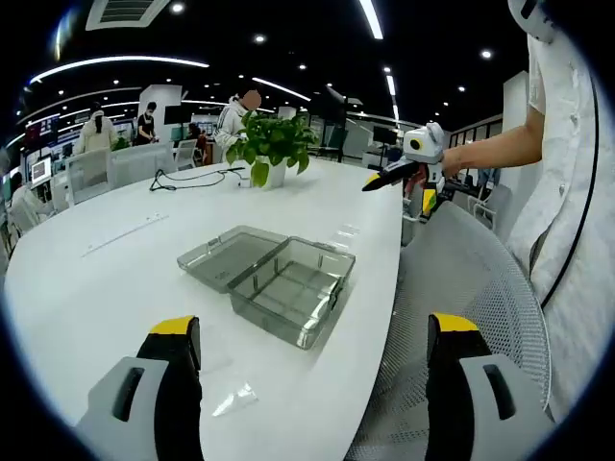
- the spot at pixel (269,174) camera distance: 712 millimeters
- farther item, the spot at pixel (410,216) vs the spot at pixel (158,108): the spot at pixel (158,108)
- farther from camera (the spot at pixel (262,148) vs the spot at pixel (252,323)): the spot at pixel (262,148)
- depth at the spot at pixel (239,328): 209 millimeters
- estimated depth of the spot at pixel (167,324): 74 millimeters
